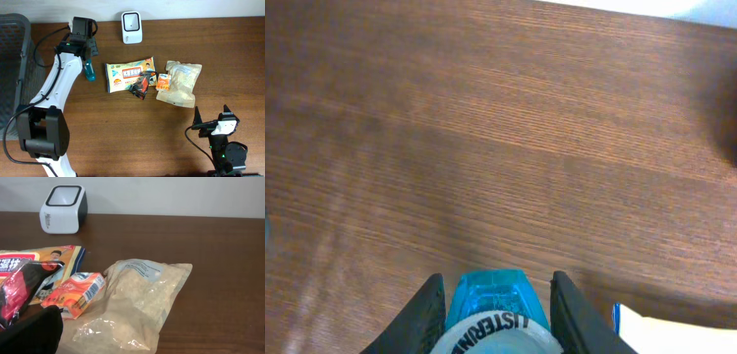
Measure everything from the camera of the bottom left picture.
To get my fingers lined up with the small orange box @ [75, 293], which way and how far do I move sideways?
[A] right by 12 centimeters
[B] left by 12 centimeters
[B]

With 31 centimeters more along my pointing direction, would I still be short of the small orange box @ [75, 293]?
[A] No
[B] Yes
[A]

